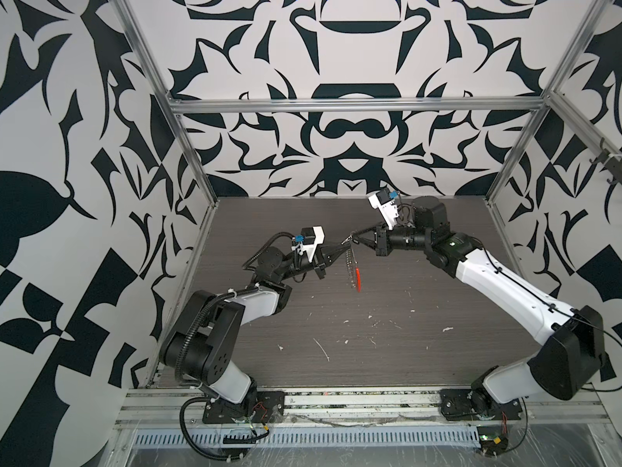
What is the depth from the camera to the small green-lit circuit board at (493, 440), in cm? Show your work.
Real size ≈ 7.0 cm
Opposite edges: (478, 440), (508, 440)
Size in the image = 508 - 478 = 30 px
Focal length ≈ 290 px
Distance = focal length · real size / size in the image = 290 · 7.0 / 30 = 67.7 cm
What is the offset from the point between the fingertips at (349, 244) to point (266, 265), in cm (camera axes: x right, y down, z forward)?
-18.7, 4.2, -9.9
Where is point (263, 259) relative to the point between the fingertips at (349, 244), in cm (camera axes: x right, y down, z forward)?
-19.4, 3.0, -9.4
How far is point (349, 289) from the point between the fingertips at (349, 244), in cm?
27.7
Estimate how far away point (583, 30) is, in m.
0.79
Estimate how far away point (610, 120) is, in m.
0.74
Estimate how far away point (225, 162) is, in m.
1.16
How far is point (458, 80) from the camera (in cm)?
91.7
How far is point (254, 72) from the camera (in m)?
0.89
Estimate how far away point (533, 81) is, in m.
0.93
